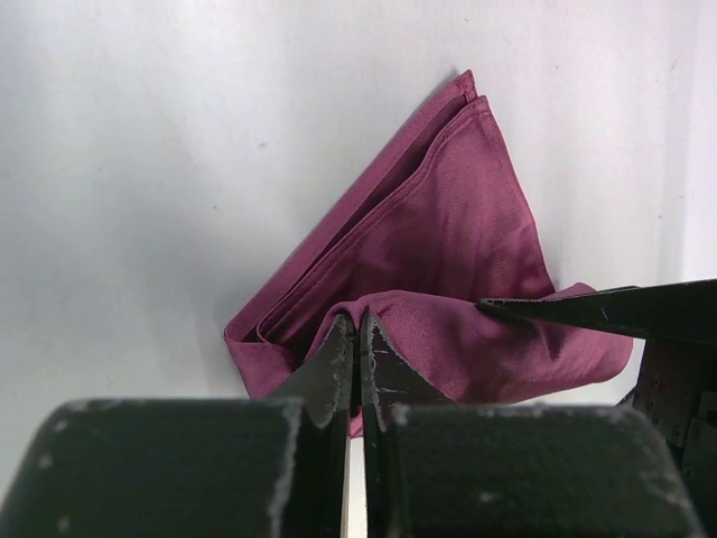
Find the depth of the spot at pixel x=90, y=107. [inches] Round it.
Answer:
Around 5in
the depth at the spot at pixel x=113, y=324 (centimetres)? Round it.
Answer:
Around 12cm
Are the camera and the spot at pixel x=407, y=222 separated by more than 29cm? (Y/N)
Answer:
N
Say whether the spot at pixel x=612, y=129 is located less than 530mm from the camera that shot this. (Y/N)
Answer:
Y
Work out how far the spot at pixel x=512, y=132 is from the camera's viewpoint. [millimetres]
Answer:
Around 240mm
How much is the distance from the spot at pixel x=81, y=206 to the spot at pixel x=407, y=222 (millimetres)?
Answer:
Around 123mm
